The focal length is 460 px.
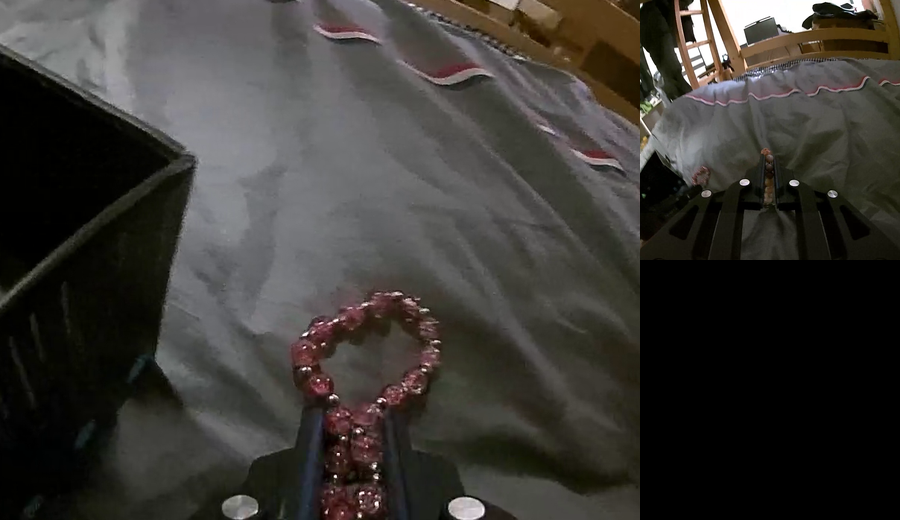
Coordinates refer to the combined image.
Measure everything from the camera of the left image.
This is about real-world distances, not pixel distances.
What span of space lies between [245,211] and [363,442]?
82 mm

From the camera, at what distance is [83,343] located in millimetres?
65

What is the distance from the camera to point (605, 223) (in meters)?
0.197

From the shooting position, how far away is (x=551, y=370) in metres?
0.144

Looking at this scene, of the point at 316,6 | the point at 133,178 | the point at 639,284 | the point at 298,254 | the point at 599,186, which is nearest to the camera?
the point at 133,178

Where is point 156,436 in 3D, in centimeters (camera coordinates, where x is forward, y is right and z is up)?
(9.9, -4.0, -4.1)

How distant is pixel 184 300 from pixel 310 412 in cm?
4.6

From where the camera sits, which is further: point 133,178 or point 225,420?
point 225,420

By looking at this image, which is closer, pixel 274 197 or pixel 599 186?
pixel 274 197

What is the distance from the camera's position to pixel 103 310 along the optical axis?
68 millimetres

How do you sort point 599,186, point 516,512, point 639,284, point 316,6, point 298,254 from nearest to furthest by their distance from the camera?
point 516,512 → point 298,254 → point 639,284 → point 599,186 → point 316,6

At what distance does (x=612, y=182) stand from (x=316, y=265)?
0.246m

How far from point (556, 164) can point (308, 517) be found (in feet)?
0.722

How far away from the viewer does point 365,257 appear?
15.2cm

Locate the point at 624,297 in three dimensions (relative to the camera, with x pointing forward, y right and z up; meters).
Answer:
(0.176, 0.138, -0.014)

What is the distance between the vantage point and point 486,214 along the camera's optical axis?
7.25 inches

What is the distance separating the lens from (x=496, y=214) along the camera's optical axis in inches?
7.37

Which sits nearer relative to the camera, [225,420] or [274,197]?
[225,420]

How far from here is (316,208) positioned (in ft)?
0.528

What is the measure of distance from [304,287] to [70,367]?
84 mm

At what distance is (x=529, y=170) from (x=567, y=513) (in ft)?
0.555

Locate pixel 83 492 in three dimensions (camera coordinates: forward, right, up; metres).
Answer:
(0.082, -0.054, -0.049)

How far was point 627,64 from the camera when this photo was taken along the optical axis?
2.148 feet
